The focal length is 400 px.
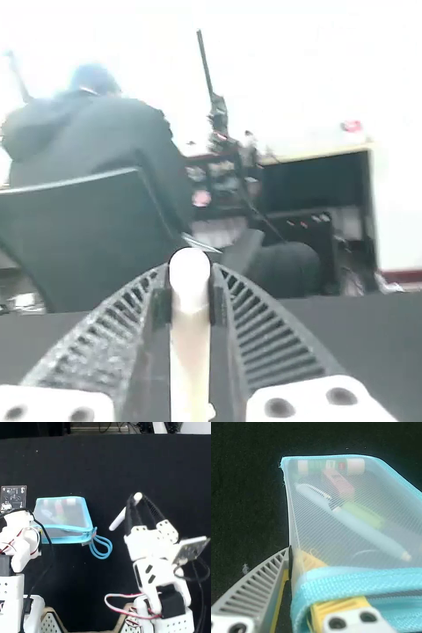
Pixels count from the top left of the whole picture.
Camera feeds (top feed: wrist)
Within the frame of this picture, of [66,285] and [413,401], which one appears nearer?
[413,401]

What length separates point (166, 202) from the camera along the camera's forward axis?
736 millimetres

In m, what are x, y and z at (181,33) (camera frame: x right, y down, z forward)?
(-0.123, -0.741, 1.665)

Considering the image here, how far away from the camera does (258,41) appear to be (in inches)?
61.90

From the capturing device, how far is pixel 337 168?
1.541 meters

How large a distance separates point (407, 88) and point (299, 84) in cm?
38.7

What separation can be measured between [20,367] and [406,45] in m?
1.514

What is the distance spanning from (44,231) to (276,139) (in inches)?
44.76

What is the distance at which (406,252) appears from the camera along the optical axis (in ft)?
5.200

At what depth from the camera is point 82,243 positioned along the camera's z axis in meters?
0.731

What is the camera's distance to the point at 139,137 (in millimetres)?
727

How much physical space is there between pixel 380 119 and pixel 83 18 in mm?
1348

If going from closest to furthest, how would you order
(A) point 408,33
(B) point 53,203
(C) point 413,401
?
(C) point 413,401
(B) point 53,203
(A) point 408,33

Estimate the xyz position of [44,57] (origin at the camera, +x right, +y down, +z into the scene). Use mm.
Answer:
(-789, -727, 1897)

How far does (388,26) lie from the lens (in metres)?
1.408

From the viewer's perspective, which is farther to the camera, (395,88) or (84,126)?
(395,88)

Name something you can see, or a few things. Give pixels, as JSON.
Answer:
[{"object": "white pen", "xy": [190, 334]}]

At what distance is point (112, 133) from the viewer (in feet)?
2.388
